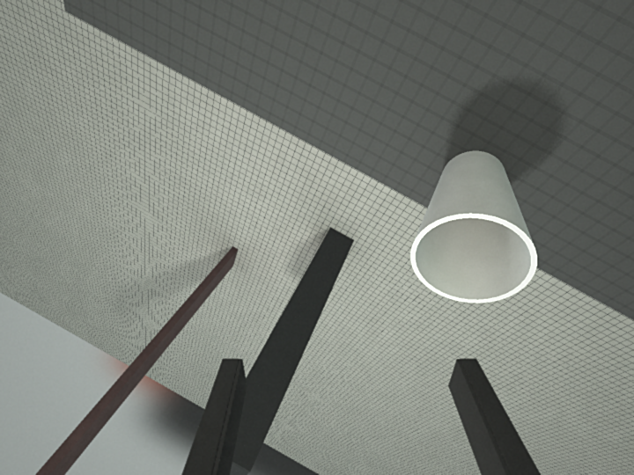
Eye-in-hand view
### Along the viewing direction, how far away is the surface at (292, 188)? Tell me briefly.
The estimated depth of the surface at (292, 188) from the camera is 1556 millimetres.

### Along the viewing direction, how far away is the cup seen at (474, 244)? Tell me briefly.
The estimated depth of the cup seen at (474, 244) from the camera is 272 millimetres.

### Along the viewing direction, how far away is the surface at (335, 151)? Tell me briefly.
The estimated depth of the surface at (335, 151) from the camera is 332 millimetres.

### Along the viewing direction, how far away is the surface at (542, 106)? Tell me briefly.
The estimated depth of the surface at (542, 106) from the camera is 252 millimetres.

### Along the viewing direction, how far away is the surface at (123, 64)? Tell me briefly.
The estimated depth of the surface at (123, 64) from the camera is 1476 millimetres.

